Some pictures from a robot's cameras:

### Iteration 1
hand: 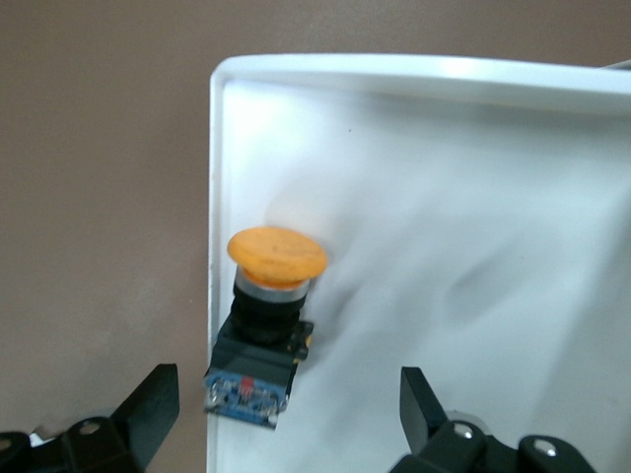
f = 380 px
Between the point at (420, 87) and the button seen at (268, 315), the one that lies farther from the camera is the button seen at (268, 315).
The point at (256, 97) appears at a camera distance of 5.8 in.

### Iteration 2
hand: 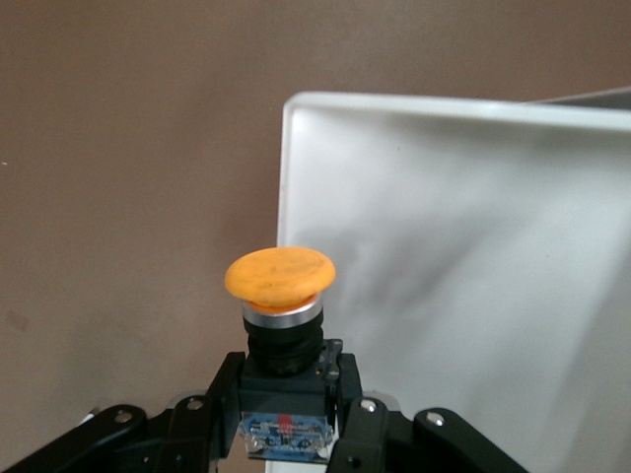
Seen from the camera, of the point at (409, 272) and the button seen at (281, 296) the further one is the point at (409, 272).

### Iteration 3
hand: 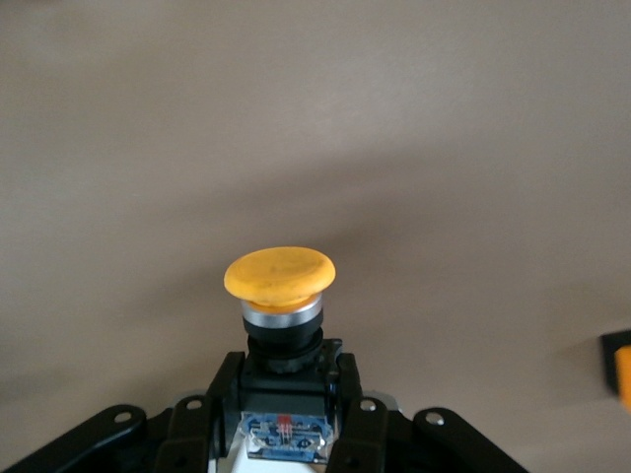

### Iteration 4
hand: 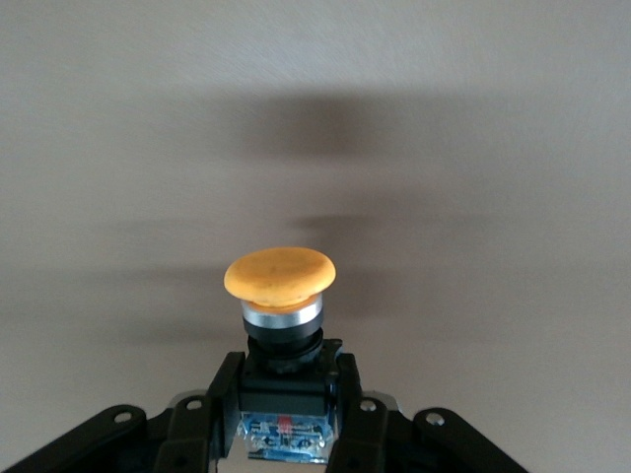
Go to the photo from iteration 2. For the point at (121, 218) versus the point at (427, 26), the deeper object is the point at (121, 218).
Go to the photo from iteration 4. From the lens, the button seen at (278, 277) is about 5.2 in away.
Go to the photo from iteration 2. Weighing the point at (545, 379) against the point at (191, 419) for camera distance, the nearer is the point at (191, 419).
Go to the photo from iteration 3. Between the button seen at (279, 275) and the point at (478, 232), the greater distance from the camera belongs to the point at (478, 232).
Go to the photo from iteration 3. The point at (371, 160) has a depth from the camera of 16.7 in.
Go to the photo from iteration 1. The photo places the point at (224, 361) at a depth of 6.8 in.
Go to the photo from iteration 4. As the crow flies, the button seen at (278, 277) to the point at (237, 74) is 4.4 in.
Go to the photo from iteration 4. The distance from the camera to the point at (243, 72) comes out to 7.4 in.
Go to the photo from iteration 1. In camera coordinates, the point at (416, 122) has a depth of 5.7 in.
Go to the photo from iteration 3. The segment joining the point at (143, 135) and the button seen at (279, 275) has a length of 14.8 in.
